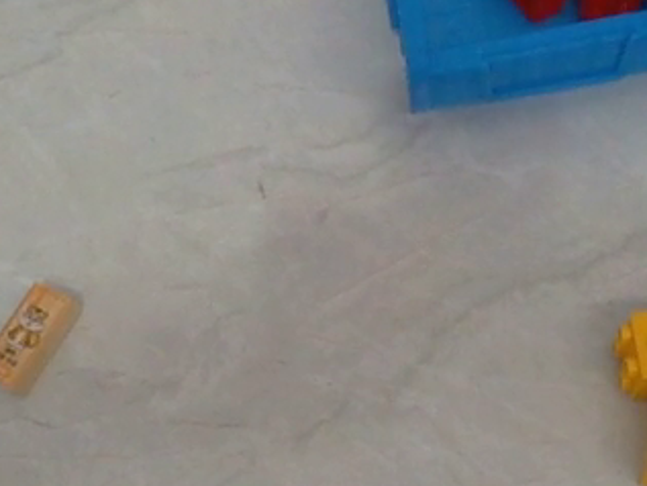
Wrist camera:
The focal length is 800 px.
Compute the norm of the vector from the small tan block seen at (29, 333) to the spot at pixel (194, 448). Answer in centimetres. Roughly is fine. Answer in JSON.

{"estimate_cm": 12}

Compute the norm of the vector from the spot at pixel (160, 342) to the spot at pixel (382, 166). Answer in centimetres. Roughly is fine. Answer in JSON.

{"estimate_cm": 16}

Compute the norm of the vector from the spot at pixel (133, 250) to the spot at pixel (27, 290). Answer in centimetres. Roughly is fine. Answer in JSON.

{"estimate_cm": 7}

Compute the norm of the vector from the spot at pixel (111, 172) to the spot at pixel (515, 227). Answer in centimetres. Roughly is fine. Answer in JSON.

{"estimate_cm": 25}

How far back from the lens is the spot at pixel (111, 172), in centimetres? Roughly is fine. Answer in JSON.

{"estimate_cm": 50}

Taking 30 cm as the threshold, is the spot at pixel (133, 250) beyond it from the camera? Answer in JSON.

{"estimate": true}

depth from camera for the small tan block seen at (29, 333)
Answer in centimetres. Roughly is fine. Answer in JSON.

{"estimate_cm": 43}

